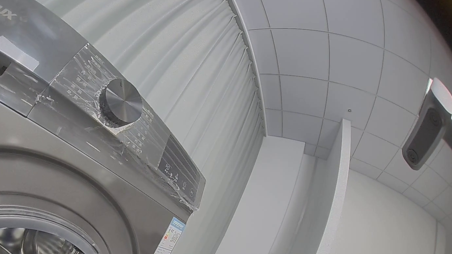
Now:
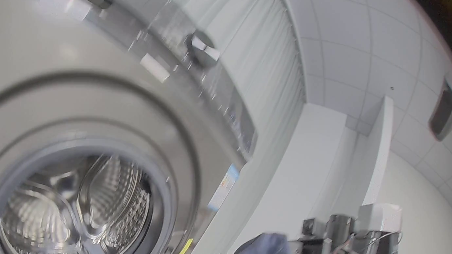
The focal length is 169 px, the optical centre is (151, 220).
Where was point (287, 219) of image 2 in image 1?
[251, 250]
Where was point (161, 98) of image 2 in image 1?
[74, 163]
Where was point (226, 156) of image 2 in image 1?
[165, 209]
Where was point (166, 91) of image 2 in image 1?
[77, 156]
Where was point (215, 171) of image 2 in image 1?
[154, 228]
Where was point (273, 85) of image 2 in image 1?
[232, 122]
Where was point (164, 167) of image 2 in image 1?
[88, 232]
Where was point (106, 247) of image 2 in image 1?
out of view
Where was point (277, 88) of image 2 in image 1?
[237, 125]
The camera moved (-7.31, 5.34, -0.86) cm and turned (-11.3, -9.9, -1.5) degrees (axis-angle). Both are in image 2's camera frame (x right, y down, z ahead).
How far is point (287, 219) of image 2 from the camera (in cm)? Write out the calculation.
In image 1: (251, 250)
Lens distortion: too large to triangulate
Depth ≈ 193.3 cm
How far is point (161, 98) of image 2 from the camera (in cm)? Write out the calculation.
In image 1: (74, 163)
Lens distortion: too large to triangulate
Depth ≈ 19.5 cm
